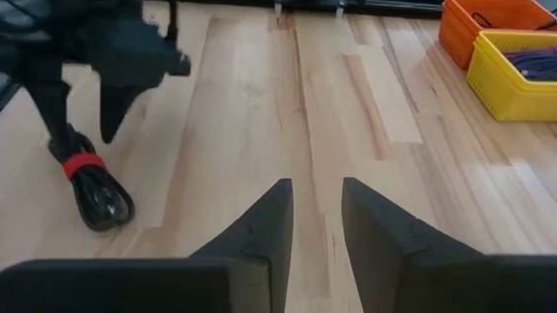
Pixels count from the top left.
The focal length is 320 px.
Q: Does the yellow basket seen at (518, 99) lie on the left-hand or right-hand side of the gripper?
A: right
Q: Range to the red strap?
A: 28.3 centimeters
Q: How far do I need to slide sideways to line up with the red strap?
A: left 19.2 centimeters
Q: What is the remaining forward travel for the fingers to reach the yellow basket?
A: 27.0 centimeters
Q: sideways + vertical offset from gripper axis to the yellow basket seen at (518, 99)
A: right 25.7 centimeters / down 3.6 centimeters
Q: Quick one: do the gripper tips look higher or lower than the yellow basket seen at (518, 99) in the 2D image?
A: lower
